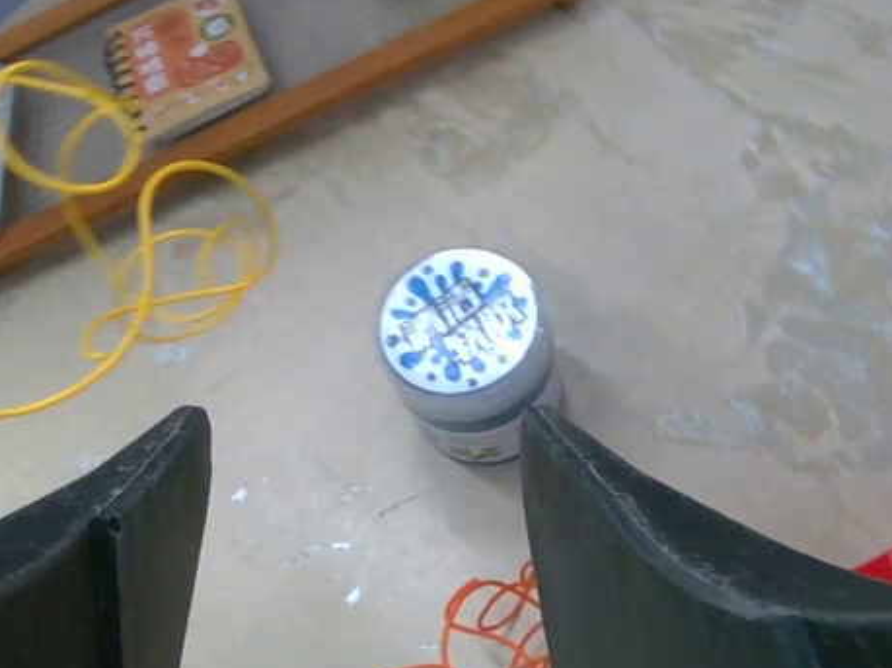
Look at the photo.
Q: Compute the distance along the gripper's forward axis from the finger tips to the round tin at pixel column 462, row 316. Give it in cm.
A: 11.8 cm.
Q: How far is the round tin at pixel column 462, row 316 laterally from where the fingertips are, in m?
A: Right by 0.035 m.
